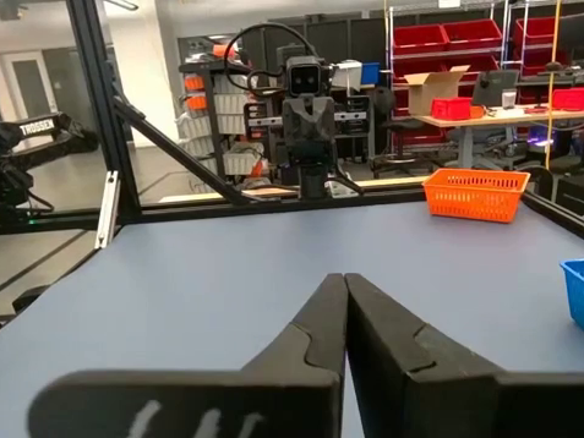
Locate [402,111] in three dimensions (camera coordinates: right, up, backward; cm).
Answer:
(111.2, 108.0, -395.8)

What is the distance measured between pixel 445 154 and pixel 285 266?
3.788m

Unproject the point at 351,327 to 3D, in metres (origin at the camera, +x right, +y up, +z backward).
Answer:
(0.013, -0.023, -0.084)

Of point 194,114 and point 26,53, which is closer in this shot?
point 194,114

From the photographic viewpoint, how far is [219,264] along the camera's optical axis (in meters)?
0.552

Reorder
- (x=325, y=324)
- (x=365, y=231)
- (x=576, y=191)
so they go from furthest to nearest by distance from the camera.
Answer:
(x=576, y=191), (x=365, y=231), (x=325, y=324)

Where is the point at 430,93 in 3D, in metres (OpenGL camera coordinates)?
(0.925, 0.838, -2.613)

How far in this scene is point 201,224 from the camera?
72.2 cm

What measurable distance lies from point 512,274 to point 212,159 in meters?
2.600

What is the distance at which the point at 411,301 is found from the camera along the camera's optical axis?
1.380ft

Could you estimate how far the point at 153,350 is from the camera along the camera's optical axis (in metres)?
0.383

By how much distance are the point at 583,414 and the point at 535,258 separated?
1.735ft

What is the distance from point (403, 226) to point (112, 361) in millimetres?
443

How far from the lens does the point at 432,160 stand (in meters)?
3.888

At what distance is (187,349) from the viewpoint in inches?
14.94

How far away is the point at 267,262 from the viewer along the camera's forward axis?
0.546 meters

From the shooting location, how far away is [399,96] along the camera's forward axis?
3.947 metres

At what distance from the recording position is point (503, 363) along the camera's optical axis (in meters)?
0.319

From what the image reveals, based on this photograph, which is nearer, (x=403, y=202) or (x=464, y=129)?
(x=403, y=202)

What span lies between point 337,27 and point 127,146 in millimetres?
3821

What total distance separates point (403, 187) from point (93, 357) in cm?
60.1

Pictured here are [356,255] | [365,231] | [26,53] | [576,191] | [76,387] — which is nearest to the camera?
[76,387]

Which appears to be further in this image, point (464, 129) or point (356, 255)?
point (464, 129)
